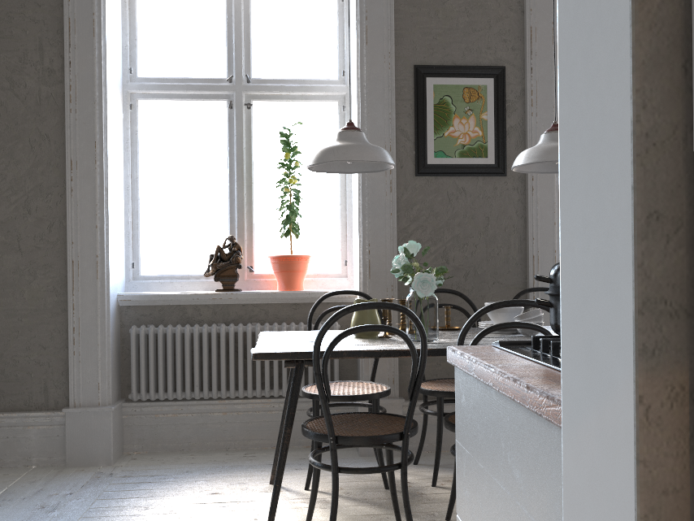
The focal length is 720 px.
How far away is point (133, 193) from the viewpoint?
4.28 meters

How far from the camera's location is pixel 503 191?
13.3 feet

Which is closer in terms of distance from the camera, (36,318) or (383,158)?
(383,158)

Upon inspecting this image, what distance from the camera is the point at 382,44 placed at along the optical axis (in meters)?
3.99

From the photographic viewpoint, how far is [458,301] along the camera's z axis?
4027 millimetres

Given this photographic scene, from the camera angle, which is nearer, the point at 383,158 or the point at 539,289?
the point at 383,158

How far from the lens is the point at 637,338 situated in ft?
2.01

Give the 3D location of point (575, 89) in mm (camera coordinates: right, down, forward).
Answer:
(235, -176, 739)

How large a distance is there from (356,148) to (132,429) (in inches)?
87.5

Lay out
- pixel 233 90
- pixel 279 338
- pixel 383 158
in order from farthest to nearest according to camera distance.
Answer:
pixel 233 90 > pixel 279 338 > pixel 383 158

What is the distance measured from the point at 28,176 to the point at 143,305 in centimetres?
91

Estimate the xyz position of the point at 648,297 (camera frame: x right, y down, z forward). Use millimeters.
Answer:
(258, 31, 612)

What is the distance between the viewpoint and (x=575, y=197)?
2.43 ft

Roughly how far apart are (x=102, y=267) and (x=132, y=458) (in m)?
1.06

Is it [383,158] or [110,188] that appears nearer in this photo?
[383,158]

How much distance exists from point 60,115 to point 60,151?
195mm

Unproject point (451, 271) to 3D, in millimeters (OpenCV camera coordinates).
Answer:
(586, 60, 4027)

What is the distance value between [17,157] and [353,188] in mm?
1835

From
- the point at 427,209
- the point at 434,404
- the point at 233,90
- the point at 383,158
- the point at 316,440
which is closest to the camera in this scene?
the point at 316,440

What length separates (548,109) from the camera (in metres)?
4.06

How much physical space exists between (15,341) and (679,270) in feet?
12.6

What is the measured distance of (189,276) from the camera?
14.1 ft

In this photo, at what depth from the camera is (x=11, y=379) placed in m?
3.84
